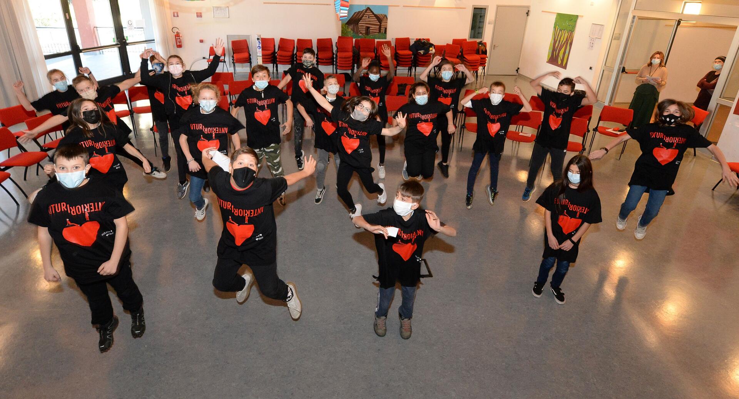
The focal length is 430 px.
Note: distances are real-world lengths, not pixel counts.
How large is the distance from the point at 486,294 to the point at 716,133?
8.30m

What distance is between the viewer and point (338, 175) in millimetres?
4836

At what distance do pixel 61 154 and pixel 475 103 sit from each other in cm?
417

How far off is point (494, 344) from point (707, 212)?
4.38 m

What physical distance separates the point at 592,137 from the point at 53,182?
29.3 ft

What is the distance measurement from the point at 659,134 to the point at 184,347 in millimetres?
4894

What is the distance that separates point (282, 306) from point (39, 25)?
1161cm

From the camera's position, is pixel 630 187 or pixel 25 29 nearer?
pixel 630 187

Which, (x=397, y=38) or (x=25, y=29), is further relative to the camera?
(x=397, y=38)

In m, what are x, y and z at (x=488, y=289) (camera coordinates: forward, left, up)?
(4.14, -1.15, -0.87)

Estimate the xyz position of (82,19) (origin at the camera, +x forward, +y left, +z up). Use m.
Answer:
(11.70, 7.83, 4.91)

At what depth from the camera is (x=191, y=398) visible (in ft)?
9.64

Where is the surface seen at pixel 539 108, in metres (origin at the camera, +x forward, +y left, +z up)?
(7.76, -3.08, 1.64)

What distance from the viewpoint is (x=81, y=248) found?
9.44ft

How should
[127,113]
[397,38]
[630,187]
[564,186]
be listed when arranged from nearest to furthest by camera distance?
[564,186] < [630,187] < [127,113] < [397,38]

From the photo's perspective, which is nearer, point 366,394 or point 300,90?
point 366,394

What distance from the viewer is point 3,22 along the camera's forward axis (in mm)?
8422

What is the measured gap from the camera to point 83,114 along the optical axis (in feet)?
12.9

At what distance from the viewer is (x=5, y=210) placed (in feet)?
17.3

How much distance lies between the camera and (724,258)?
15.8 feet

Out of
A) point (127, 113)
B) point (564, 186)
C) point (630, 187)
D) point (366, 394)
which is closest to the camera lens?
point (366, 394)

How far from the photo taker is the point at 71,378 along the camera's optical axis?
3.05m

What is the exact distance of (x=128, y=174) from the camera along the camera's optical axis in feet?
21.1
